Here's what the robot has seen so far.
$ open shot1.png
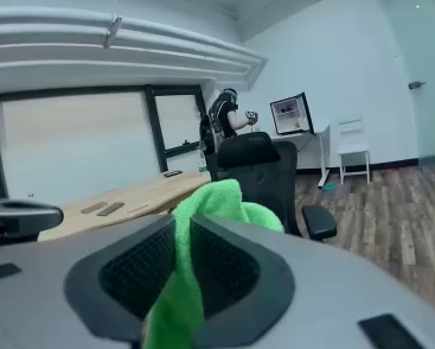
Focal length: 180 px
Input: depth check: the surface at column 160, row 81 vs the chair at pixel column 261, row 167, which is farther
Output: I think the surface at column 160, row 81.
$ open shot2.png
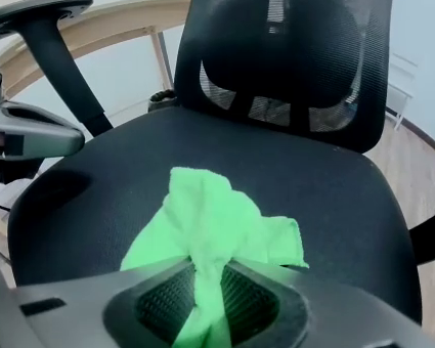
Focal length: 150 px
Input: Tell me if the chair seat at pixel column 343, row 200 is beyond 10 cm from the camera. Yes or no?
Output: yes
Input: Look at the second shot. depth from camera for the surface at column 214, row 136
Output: The camera is 26 cm from the surface at column 214, row 136.
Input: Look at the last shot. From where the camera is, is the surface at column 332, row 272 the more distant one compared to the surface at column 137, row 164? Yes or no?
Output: no
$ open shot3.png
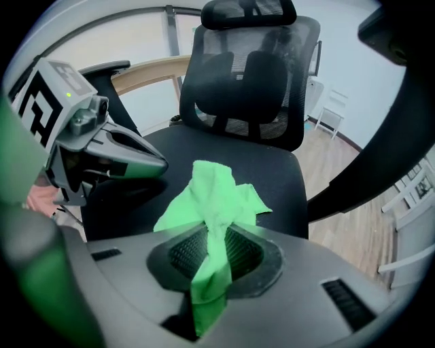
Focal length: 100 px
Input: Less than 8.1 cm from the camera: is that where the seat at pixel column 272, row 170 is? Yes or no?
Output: no
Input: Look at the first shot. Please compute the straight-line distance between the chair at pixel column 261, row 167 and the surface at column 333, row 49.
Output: My estimate is 234 cm.
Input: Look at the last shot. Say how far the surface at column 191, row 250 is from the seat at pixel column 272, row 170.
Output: Roughly 19 cm in a straight line.
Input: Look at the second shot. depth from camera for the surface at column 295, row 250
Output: I'd say 13 cm.
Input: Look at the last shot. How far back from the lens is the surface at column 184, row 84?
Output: About 32 cm from the camera.
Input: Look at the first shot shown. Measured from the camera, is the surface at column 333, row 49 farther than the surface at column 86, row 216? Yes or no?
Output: yes
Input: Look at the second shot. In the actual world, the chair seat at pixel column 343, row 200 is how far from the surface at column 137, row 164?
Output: My estimate is 26 cm.
